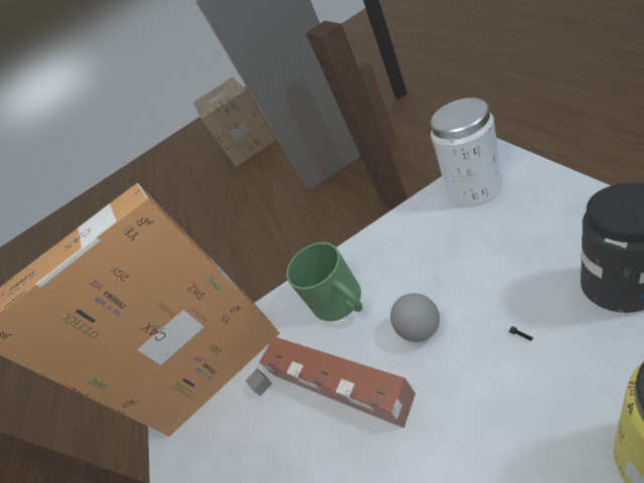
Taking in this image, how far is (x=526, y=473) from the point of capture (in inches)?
13.43

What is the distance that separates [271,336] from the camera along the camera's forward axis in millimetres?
564

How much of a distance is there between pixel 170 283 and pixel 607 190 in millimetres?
459

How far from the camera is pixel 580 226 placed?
0.479 m

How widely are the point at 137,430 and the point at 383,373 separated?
5.719 ft

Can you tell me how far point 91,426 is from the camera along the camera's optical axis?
1.866 metres

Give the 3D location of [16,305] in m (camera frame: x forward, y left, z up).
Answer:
(0.365, 0.293, -0.061)

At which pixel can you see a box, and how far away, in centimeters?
(132, 316), 43.3 centimeters

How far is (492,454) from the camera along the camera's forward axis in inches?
14.22

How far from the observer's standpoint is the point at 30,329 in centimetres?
38.0

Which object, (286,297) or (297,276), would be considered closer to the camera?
(297,276)

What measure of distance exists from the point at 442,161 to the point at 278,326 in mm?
345

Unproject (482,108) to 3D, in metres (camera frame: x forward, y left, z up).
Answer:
(0.498, -0.210, 0.174)

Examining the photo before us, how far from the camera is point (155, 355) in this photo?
1.541ft

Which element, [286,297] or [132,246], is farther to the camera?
[286,297]

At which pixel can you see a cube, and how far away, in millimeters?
[259,382], 503 millimeters

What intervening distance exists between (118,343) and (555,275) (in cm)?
51.7

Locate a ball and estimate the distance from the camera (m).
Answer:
[415, 317], 0.432 m

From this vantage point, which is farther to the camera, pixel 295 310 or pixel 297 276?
pixel 295 310

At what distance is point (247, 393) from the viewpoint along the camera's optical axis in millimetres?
526
